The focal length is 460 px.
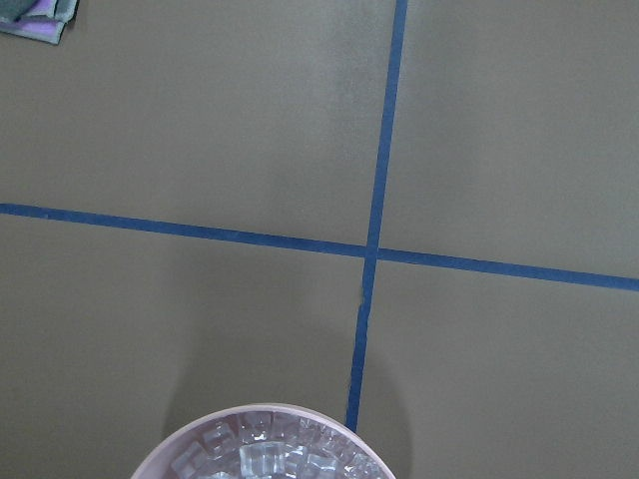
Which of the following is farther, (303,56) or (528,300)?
(303,56)

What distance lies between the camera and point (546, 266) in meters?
0.387

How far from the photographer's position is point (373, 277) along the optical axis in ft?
1.289

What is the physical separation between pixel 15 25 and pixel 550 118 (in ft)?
1.609

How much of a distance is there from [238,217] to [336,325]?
0.127m

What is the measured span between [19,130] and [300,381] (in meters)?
0.339

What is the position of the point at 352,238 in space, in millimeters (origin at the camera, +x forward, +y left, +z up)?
(397, -28, 0)

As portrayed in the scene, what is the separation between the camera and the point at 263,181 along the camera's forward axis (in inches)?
15.94

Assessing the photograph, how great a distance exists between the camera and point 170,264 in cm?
40.2

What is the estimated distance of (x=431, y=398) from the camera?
15.03 inches

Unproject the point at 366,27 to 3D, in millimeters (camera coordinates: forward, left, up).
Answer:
(414, -41, 189)

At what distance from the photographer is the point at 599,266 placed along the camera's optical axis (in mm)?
385

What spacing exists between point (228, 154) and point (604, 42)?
34.4 cm

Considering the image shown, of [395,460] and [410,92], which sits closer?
[395,460]

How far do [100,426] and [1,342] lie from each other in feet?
0.377

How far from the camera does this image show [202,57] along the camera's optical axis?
0.418 metres

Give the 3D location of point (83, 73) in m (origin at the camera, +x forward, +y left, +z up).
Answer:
(0.422, 0.217, 0.151)

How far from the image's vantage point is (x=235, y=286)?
0.397m

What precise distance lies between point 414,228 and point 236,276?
0.522 ft

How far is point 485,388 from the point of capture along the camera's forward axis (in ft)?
1.250
